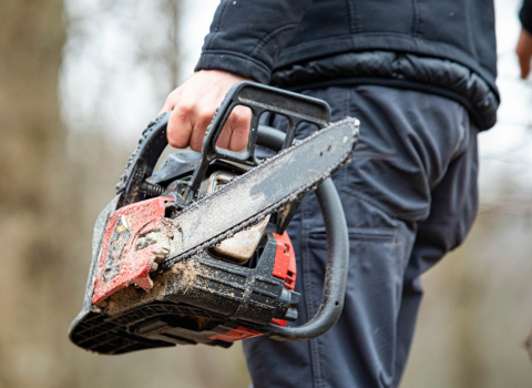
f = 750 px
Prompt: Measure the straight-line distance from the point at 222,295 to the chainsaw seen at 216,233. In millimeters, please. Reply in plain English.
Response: That's roughly 65 mm.

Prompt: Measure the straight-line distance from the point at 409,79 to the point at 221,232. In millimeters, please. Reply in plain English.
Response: That's roughly 343 mm.

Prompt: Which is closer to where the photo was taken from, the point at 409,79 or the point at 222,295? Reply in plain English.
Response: The point at 222,295 is in front.

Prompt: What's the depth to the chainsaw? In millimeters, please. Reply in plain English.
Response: It's roughly 742 mm from the lens.

